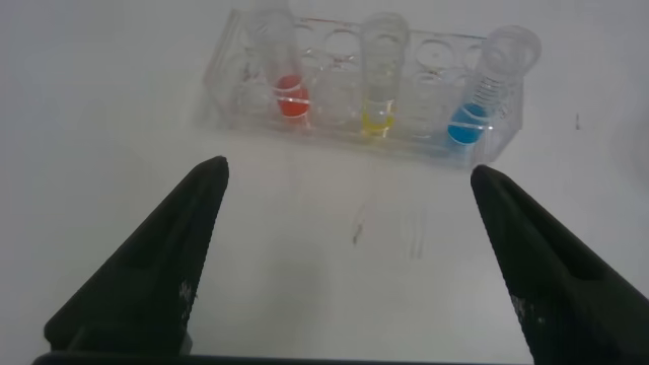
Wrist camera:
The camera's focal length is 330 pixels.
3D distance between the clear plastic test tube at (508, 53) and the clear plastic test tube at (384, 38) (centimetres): 7.4
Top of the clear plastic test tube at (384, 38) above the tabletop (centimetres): 11.6
